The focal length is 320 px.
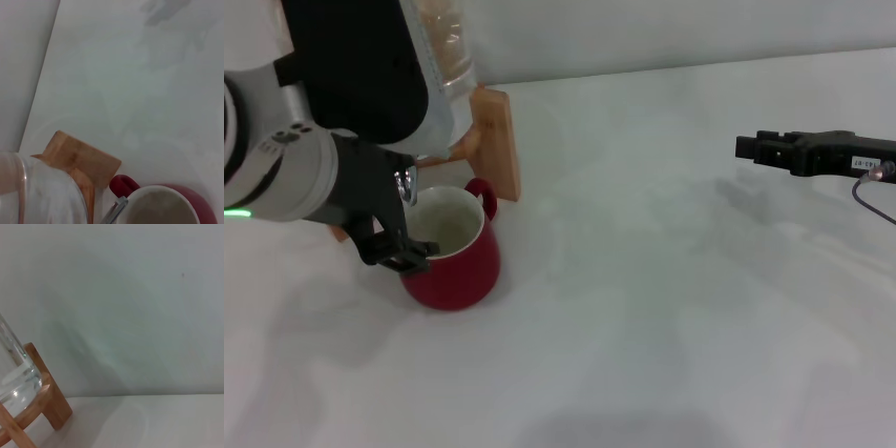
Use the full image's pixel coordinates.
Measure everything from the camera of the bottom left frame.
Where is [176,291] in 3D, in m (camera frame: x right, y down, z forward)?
(0.076, -0.052, 0.375)

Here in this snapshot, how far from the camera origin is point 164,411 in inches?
17.31

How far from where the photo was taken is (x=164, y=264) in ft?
1.197

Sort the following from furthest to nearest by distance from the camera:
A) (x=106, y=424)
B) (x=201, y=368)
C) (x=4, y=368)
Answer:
(x=106, y=424)
(x=201, y=368)
(x=4, y=368)

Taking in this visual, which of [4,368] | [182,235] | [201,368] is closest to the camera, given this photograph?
[182,235]

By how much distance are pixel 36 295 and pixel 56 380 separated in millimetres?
182

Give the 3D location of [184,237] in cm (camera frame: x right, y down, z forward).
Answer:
(7.6, -10.2, 33.8)

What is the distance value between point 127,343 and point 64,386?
203 mm

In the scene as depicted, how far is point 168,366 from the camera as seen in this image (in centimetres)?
44.5

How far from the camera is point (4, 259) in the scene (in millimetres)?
493

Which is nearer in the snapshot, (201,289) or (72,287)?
(201,289)

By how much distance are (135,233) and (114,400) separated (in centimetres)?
27.7

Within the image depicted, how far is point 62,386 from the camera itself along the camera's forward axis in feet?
1.992

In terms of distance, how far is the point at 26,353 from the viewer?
0.429m

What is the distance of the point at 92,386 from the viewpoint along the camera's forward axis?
1.837 feet

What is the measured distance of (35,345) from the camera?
57.5 cm

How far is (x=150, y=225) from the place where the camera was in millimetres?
349

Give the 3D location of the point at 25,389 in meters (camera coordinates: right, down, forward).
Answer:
(-0.106, 0.065, 0.391)

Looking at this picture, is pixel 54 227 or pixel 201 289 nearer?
pixel 201 289

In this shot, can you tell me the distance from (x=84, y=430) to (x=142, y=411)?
0.320 feet

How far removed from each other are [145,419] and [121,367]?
0.091 meters

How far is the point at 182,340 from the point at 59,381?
283 millimetres
